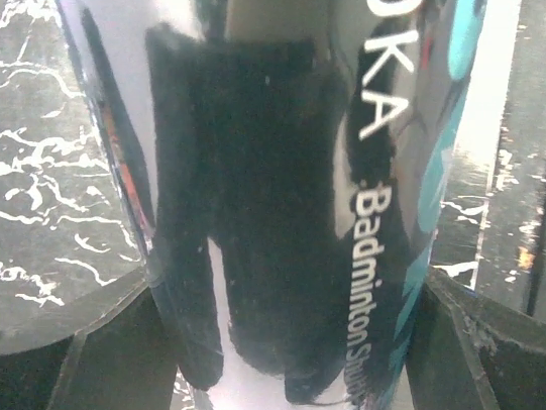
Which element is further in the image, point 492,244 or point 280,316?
point 492,244

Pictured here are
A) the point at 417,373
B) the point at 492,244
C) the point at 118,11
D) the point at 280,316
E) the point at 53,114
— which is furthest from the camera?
the point at 53,114

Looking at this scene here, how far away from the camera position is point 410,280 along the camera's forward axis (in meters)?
0.088

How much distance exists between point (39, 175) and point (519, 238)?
324 mm

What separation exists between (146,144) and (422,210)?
0.048 m

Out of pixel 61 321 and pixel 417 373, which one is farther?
pixel 417 373

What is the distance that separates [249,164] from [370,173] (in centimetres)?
1.9

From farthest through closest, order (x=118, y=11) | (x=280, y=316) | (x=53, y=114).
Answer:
(x=53, y=114), (x=280, y=316), (x=118, y=11)

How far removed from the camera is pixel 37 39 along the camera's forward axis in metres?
0.307

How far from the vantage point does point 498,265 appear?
0.838 ft

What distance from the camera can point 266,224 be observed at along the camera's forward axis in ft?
0.228

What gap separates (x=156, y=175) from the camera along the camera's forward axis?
2.73 inches

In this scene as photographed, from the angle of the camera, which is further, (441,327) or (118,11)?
(441,327)

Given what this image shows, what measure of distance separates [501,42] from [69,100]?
277 mm

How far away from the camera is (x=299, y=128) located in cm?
6.1

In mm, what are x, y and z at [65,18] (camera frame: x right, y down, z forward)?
(-29, -26, 63)

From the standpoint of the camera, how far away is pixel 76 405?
74 mm

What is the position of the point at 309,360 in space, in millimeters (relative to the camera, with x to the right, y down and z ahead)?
(7, 31, 88)

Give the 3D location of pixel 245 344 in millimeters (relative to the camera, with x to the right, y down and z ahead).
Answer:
(-5, 27, 86)

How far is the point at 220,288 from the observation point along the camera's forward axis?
0.260 ft

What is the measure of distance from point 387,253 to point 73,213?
291 mm

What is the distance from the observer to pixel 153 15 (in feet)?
0.180
